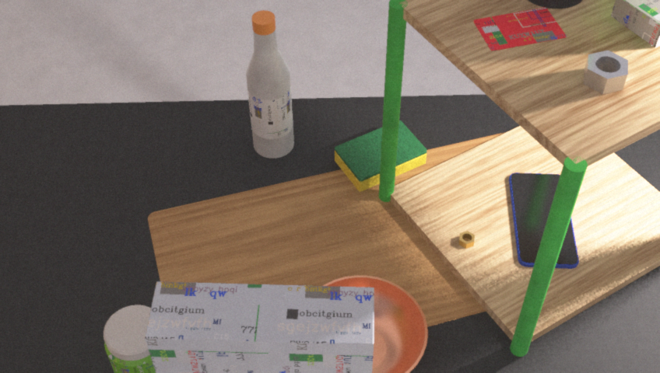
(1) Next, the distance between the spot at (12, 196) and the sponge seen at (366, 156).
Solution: About 0.503 meters.
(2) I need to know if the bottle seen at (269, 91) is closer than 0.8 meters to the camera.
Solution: No.
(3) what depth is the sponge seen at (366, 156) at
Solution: About 1.199 meters.
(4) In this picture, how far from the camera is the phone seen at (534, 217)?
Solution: About 1.130 meters.
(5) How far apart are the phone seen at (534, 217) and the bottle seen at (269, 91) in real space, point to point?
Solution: About 0.392 meters.
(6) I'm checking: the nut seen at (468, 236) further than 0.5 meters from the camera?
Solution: Yes.
